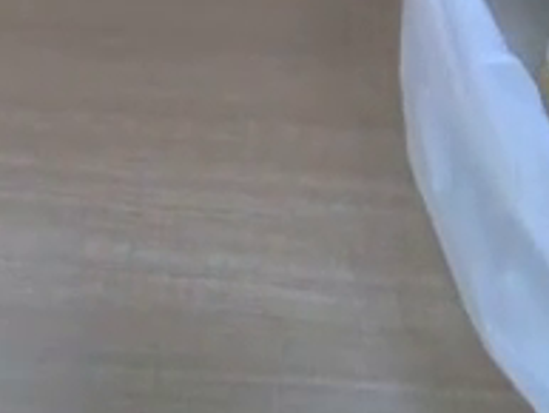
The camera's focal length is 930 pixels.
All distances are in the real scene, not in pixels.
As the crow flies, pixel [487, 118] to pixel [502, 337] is 3.4 inches.
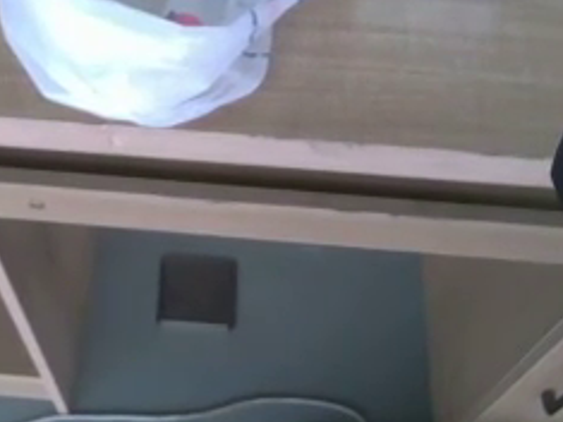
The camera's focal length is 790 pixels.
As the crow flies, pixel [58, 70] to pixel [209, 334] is 30.9 inches.
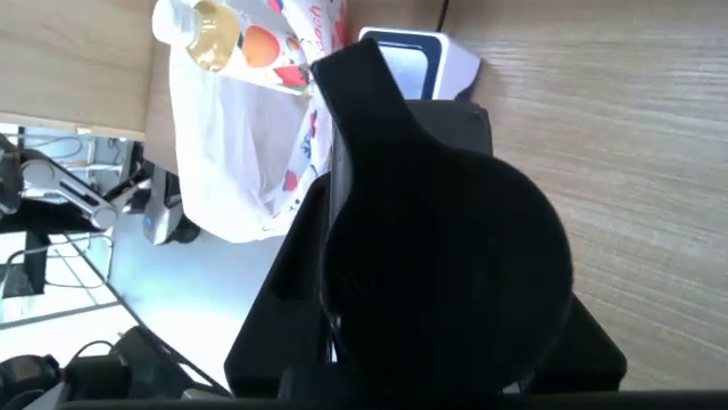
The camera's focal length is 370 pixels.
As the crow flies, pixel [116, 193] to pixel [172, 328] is 34.2 inches.
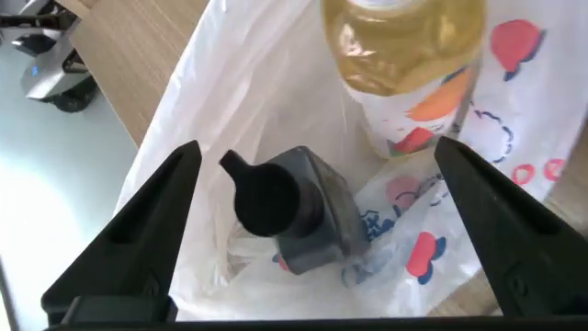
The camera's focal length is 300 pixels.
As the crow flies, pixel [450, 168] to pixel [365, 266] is 5.0 inches.
